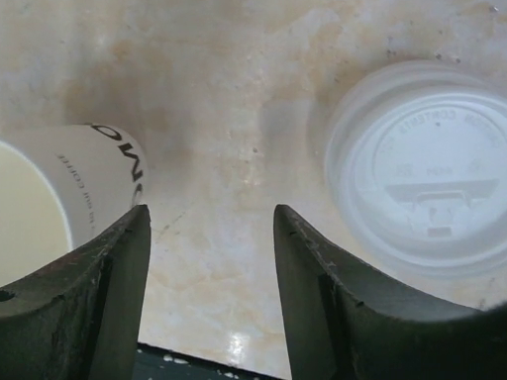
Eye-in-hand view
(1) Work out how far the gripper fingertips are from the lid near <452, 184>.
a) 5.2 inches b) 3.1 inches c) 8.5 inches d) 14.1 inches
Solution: a) 5.2 inches
